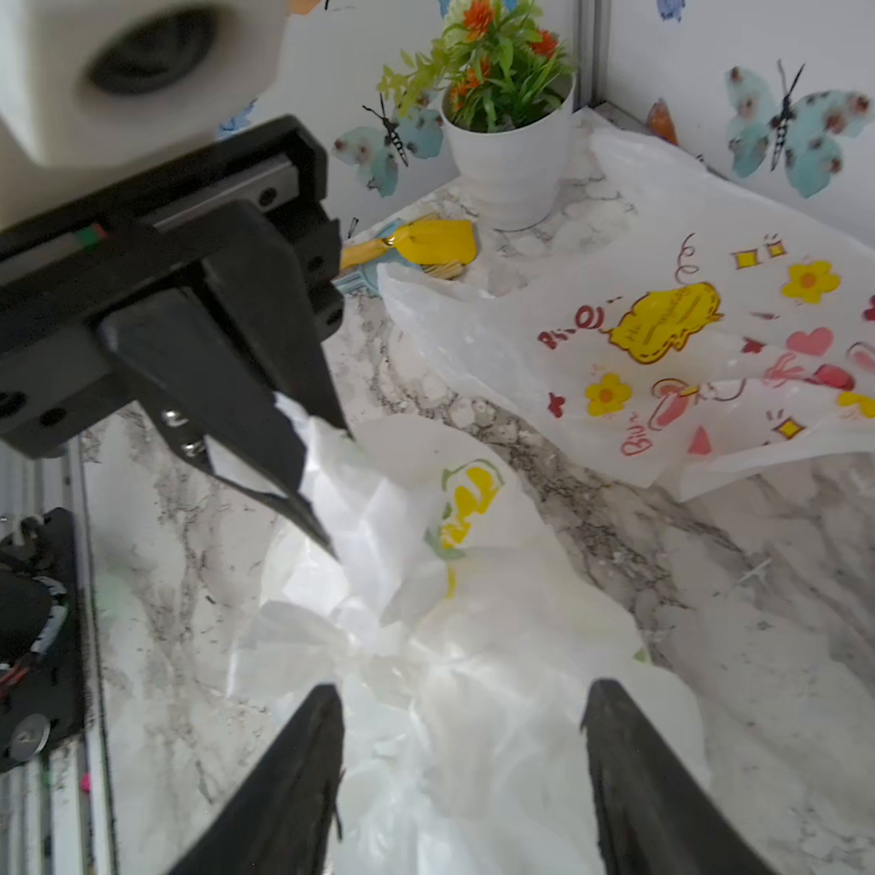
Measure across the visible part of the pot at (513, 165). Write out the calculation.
Actual span: about 11.4 cm
Edge pixels: (456, 165), (570, 149)
Span in pixels = sqrt((570 - 456)^2 + (165 - 149)^2) = 115 px
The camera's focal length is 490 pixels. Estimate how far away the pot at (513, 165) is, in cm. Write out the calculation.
Depth = focal length * actual span / span in pixels = 490 * 11.4 / 115 = 48.6 cm
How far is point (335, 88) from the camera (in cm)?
53.5
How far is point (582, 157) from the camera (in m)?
0.580
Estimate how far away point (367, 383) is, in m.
0.484
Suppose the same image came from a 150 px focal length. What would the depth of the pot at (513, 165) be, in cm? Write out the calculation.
Depth = focal length * actual span / span in pixels = 150 * 11.4 / 115 = 14.9 cm
